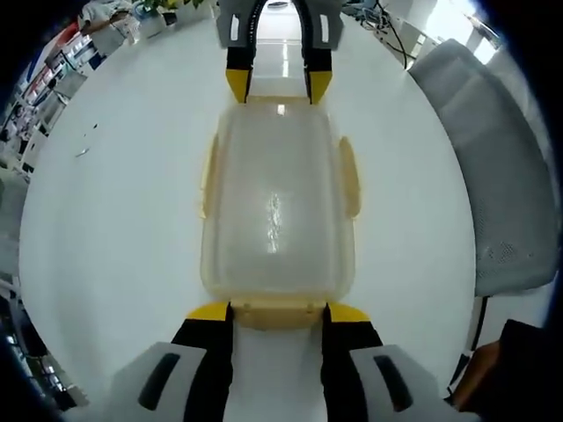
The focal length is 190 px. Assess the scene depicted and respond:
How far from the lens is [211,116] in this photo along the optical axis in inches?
6.50

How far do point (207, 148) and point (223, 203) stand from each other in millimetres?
62

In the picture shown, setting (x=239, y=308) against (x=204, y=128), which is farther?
(x=204, y=128)

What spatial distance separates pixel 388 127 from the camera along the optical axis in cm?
16.9

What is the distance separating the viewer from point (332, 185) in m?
0.14

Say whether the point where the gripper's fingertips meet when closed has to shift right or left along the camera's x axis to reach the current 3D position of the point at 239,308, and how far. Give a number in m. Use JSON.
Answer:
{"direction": "left", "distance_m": 0.021}

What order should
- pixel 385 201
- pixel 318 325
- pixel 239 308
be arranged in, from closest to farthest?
1. pixel 239 308
2. pixel 318 325
3. pixel 385 201

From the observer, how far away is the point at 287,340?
11.7 cm

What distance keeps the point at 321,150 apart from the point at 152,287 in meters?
0.19

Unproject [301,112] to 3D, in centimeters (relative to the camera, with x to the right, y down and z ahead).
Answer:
(2.1, -10.3, 16.0)

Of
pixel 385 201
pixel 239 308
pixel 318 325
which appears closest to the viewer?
pixel 239 308

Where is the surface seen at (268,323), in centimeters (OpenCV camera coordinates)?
(-0.7, 6.6, 10.4)

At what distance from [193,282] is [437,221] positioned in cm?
23.7

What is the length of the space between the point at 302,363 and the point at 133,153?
0.877ft

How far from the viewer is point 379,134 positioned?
16.5 centimetres

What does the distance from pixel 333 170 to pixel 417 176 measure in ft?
0.34

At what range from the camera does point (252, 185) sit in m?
0.14

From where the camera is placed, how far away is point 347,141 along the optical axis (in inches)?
6.23

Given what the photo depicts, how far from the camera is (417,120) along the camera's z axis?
0.18 meters

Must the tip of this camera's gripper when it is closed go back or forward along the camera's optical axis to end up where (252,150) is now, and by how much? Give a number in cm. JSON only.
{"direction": "forward", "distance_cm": 2.3}

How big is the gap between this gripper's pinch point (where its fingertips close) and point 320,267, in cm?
3.5

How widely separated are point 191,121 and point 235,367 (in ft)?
0.77

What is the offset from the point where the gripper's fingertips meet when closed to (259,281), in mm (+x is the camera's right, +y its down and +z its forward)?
(-11, -7, -2)

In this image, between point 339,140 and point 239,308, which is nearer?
point 239,308

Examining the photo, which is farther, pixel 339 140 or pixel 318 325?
pixel 339 140

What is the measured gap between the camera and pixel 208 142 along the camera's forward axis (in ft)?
0.51

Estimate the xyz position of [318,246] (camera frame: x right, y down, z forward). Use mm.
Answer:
(28, 21, 129)
